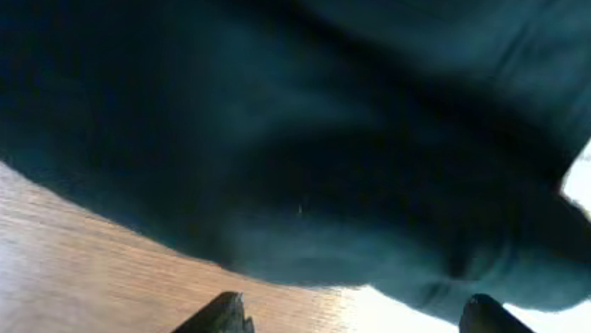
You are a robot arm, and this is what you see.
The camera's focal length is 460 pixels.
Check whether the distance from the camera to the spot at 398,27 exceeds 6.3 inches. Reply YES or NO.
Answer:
NO
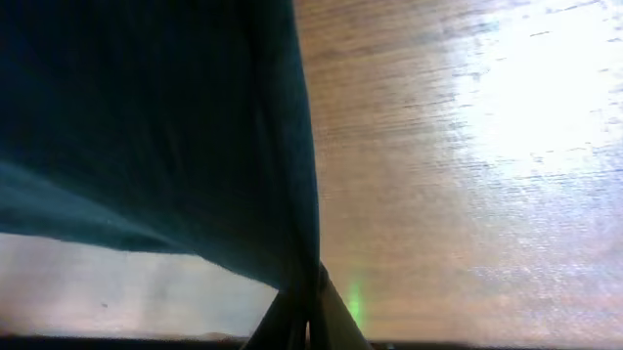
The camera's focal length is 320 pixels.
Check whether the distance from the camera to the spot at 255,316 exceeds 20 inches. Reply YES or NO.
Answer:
NO
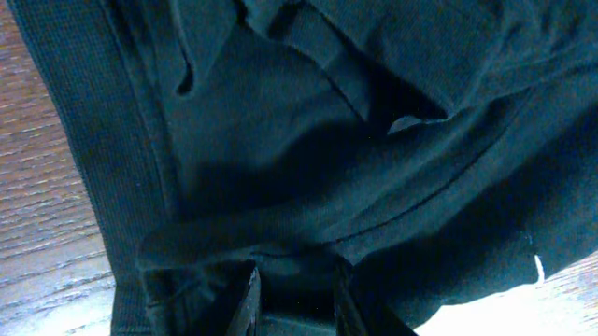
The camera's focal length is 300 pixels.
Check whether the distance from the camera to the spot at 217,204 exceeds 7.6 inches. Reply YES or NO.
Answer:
NO
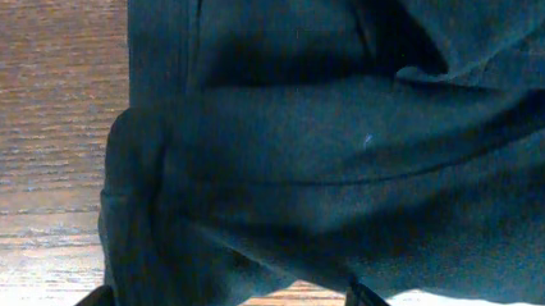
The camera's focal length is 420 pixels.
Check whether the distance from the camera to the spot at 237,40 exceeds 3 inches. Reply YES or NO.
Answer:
YES
